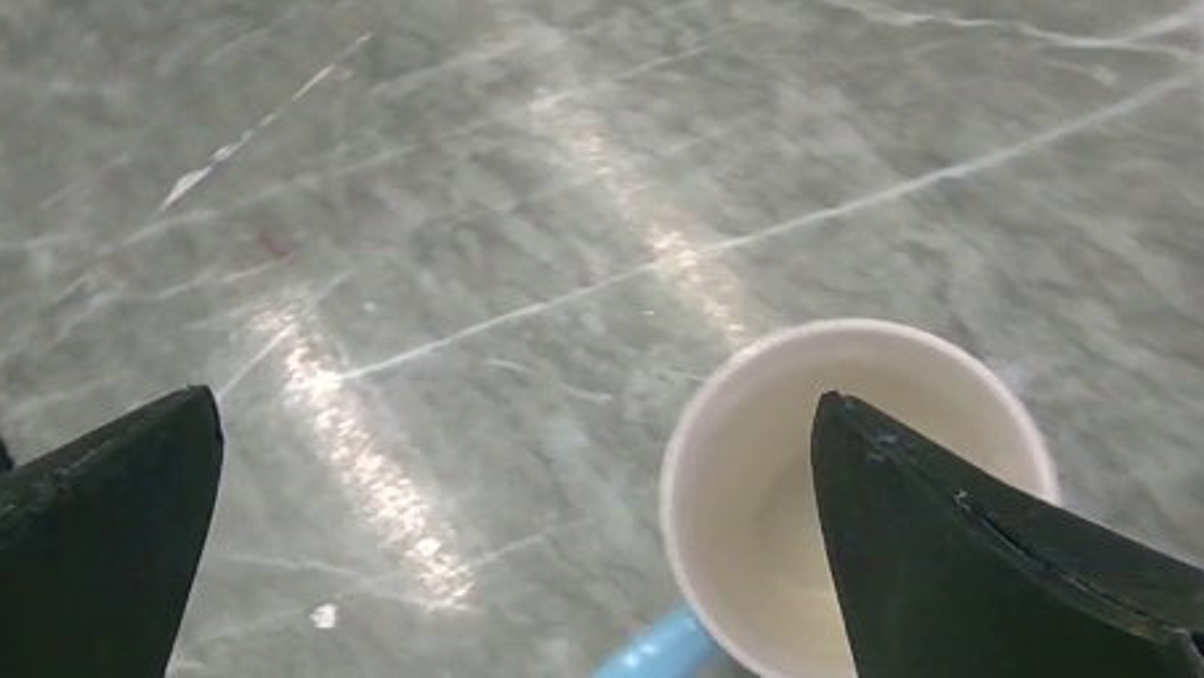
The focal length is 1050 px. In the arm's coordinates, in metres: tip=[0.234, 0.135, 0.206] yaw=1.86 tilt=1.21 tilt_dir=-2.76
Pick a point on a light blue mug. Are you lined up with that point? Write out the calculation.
Light blue mug: at (742, 533)
Where the gripper would land if it went straight down: (684, 539)
Error right in the picture: about 0.021 m
Error up in the picture: about -0.001 m
Picture right, in the arm's axes = (cos(yaw), sin(yaw)) = (cos(1.86), sin(1.86)) = (-0.285, 0.958)
Picture up, in the arm's axes = (-sin(yaw), cos(yaw)) = (-0.958, -0.285)
Move = error right * picture right + error up * picture up = 0.021 * (-0.285, 0.958) + (-0.001) * (-0.958, -0.285) = (-0.005, 0.020) m
Goal = tip + move = (0.234, 0.135) + (-0.005, 0.020) = (0.229, 0.155) m
Length of the move = sqrt((-0.005)^2 + 0.020^2) = 0.021 m
Lined up (within 0.02 m)? 0.021 >= 0.02, so no
